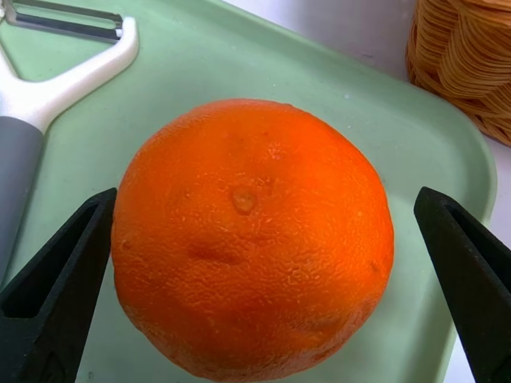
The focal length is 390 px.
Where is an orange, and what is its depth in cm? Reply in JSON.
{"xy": [252, 239], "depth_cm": 7.4}
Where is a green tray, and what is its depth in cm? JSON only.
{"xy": [218, 54], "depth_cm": 16.6}
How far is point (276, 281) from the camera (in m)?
0.074
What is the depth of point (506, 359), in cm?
7.5
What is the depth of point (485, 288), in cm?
8.2
